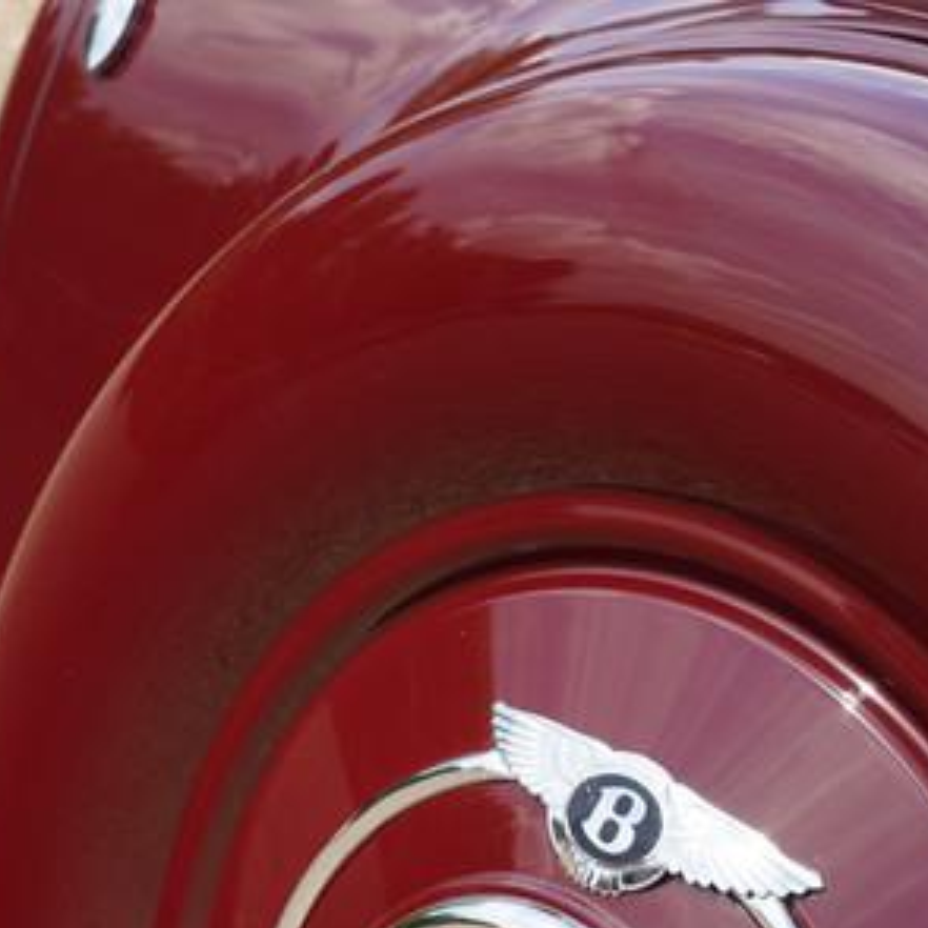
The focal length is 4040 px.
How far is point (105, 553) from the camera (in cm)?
171.8
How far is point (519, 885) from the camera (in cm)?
157.0
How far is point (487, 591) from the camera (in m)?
1.61
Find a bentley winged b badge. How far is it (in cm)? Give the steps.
Location: (636, 819)
Edges: (493, 743), (797, 898)
Apparent size = √((797 − 493)² + (898 − 743)²) = 341 px
True size ≈ 12.9 cm
Distance from the camera = focal length × true size ÷ apparent size = 4040 × 12.9 ÷ 341 = 152.8 cm
